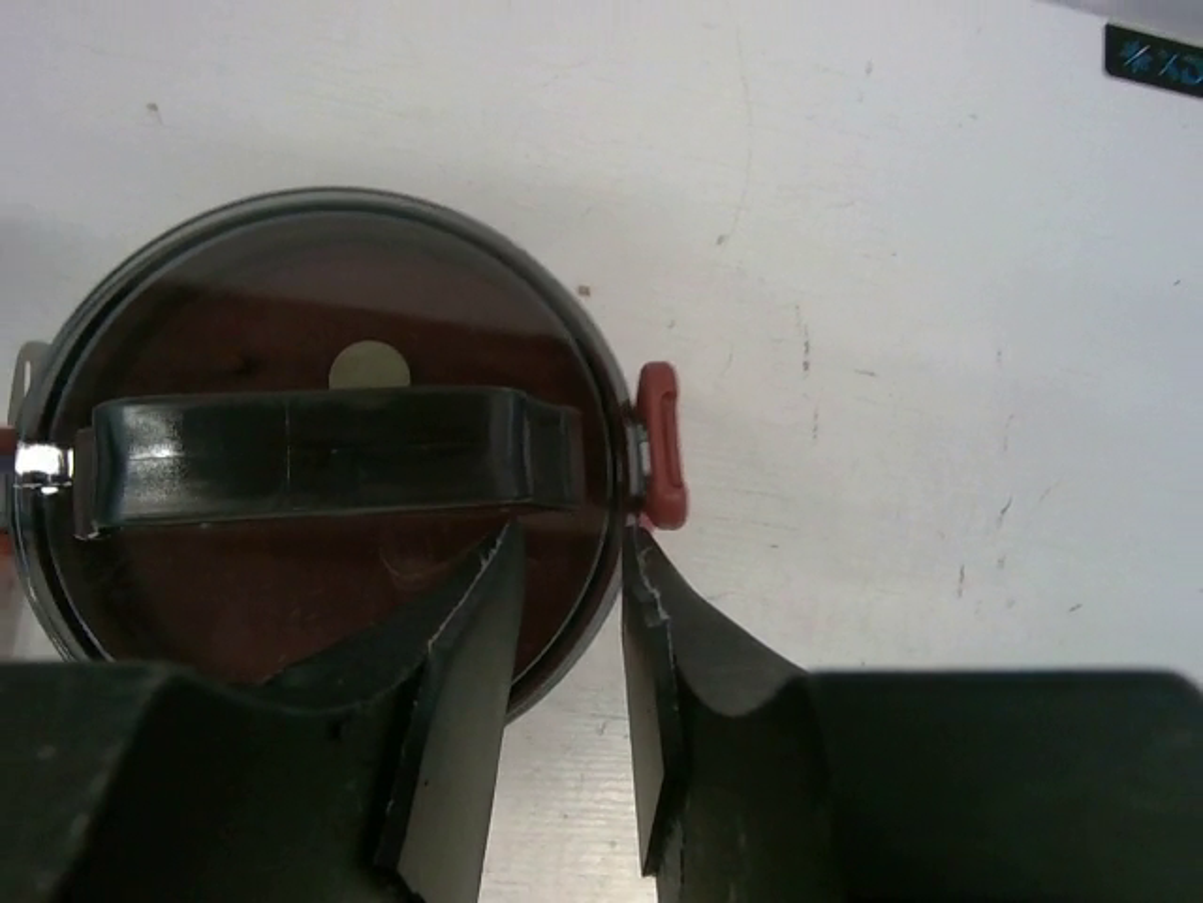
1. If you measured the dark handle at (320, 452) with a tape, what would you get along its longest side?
0.095 m
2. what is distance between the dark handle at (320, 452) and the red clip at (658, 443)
0.071 m
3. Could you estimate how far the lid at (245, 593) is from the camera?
0.167 m
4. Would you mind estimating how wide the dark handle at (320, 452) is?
0.023 m
